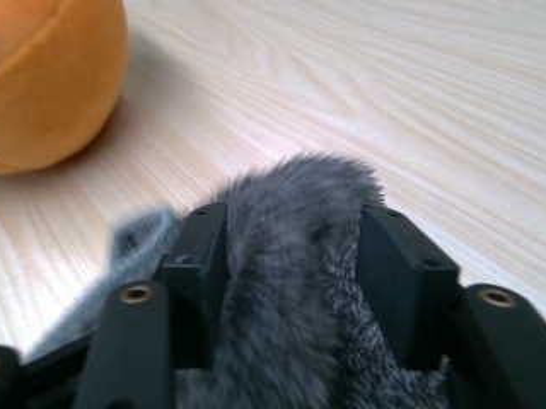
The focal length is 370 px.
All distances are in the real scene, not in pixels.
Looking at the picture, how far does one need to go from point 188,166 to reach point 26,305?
9.3 centimetres

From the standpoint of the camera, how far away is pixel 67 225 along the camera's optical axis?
0.170 meters

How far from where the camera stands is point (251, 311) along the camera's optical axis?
0.086 metres

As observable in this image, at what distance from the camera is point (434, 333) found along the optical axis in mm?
70

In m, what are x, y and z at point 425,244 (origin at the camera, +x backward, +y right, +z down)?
(-0.076, 0.031, 0.008)

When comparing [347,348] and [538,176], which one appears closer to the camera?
[347,348]

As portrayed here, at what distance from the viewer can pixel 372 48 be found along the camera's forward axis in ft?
0.772

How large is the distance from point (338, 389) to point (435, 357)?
2.5 cm

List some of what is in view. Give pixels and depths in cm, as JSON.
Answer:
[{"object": "grey knit cloth", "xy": [289, 282], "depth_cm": 8.9}]

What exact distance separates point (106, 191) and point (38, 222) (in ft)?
0.112

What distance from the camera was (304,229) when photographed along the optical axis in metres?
0.099

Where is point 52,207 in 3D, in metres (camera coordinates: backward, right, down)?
(-0.177, -0.109, 0.001)

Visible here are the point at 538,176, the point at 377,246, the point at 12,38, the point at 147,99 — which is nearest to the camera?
the point at 377,246

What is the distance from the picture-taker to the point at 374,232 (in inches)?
3.38

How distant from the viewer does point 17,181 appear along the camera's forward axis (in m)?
0.189

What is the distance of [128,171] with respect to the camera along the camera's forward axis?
18.8 centimetres

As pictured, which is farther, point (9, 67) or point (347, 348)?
point (9, 67)

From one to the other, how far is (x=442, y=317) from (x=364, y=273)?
2.3cm
